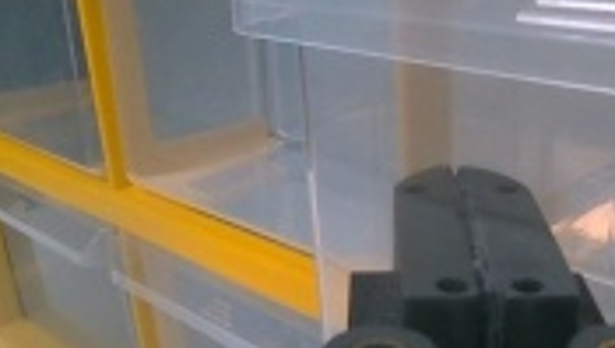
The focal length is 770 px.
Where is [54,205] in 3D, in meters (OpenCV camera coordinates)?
(-0.090, 0.012, 0.285)

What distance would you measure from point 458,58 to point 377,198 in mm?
66

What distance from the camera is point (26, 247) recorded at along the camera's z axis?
35.1 centimetres

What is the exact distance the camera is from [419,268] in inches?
3.45

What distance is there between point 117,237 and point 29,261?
0.388ft

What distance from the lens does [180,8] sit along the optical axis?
21.1 cm

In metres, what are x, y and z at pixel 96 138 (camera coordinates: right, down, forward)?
(-0.066, -0.011, 0.251)

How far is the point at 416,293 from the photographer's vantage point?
8.3 centimetres

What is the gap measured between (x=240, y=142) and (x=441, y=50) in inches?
4.80

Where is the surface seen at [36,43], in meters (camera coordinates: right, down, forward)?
(-0.089, -0.043, 0.267)

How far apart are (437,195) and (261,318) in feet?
0.309

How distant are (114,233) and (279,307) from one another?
80mm

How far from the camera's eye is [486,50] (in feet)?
0.284

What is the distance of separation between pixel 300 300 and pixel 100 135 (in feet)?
0.317

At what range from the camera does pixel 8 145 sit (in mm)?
307

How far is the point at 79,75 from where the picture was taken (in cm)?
24.9

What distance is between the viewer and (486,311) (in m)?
0.082

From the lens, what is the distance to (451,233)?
9.7cm
